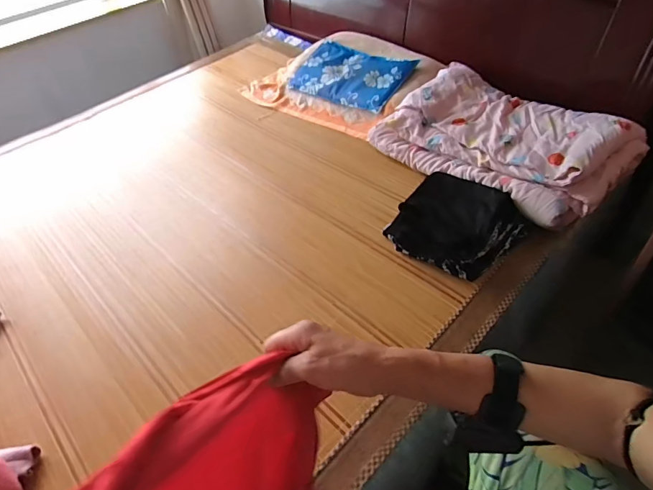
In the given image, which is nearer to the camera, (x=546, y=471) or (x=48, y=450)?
(x=546, y=471)

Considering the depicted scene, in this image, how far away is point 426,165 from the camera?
0.981m

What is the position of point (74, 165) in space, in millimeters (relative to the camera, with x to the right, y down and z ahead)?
(-753, -241, 1327)

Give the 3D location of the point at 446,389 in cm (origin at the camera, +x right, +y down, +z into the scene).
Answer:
(10.7, 12.7, 35.8)

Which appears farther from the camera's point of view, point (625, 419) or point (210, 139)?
point (210, 139)

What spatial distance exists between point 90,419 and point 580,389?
71.9cm

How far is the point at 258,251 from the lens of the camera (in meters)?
0.925

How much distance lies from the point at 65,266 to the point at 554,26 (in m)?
1.424

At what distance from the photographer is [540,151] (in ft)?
2.729

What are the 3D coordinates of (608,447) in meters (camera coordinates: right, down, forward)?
(0.231, 0.166, 0.321)

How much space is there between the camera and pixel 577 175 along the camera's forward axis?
0.722 m

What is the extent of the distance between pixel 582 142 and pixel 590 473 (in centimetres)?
56.9

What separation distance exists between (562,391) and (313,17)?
5.529 feet

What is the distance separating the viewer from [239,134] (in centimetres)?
133.3

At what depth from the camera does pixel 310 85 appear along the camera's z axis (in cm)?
132.1

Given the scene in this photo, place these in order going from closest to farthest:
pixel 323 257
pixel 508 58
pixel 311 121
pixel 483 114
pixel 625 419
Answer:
pixel 625 419
pixel 323 257
pixel 483 114
pixel 311 121
pixel 508 58

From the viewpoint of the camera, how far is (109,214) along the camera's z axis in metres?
1.096

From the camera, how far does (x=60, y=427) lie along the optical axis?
0.710 meters

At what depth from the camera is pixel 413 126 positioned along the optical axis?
101.0 cm

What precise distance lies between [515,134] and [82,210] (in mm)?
1082

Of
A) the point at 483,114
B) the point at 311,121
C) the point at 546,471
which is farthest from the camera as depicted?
the point at 311,121

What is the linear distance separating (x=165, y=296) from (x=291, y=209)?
33.6 centimetres

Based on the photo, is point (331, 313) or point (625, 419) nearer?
point (625, 419)
